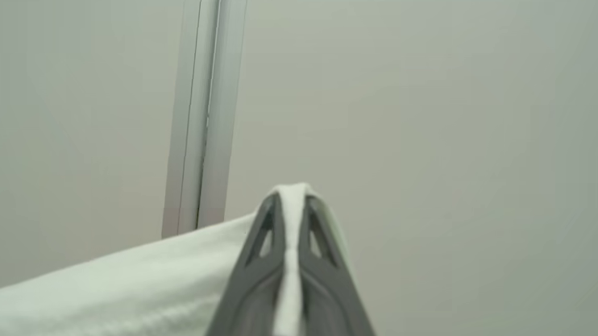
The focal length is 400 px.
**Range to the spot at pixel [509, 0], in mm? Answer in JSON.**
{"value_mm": 437}

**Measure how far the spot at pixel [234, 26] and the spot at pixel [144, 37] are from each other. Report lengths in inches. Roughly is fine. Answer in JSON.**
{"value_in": 4}

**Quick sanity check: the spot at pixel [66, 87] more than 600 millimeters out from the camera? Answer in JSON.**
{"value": false}

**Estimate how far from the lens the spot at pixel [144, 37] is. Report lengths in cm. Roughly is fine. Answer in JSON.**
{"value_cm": 48}

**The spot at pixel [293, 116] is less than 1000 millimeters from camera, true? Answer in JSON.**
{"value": true}

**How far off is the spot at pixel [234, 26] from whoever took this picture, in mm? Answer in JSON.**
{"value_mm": 469}

